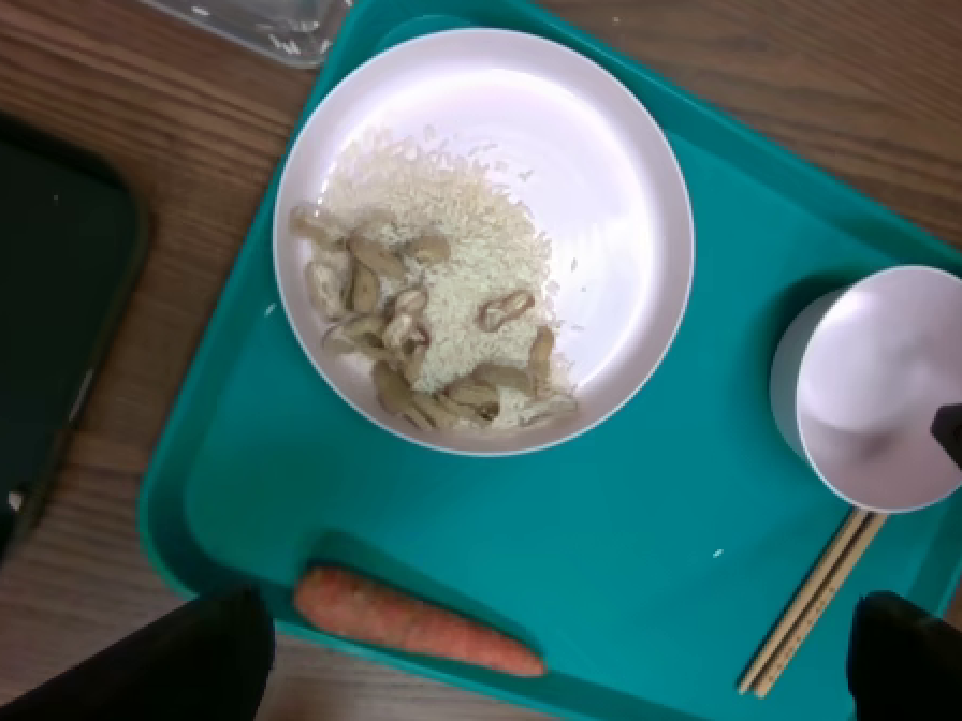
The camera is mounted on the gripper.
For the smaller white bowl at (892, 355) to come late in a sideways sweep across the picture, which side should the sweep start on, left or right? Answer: Left
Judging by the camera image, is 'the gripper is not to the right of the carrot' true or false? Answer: False
